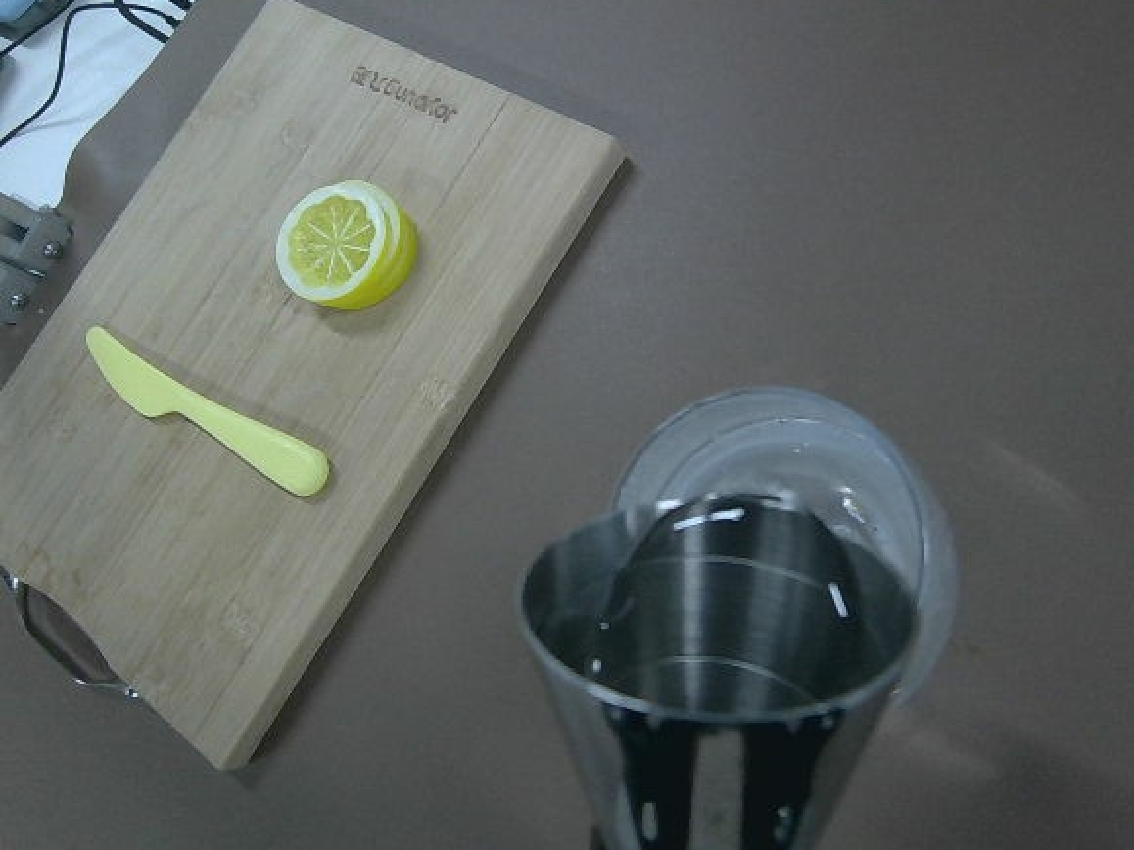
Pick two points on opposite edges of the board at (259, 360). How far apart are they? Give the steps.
Actual span ≈ 32.2 cm
Edges: (88, 632), (446, 66)
Span in pixels = √((446 − 88)² + (632 − 66)²) = 670 px
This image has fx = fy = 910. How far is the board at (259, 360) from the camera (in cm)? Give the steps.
Depth = focal length × actual span ÷ span in pixels = 910 × 32.2 ÷ 670 = 43.7 cm
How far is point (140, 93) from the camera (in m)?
0.534
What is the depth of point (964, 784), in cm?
32.4
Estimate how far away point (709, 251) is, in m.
0.409
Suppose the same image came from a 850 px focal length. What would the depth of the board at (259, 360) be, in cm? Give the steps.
Depth = focal length × actual span ÷ span in pixels = 850 × 32.2 ÷ 670 = 40.9 cm
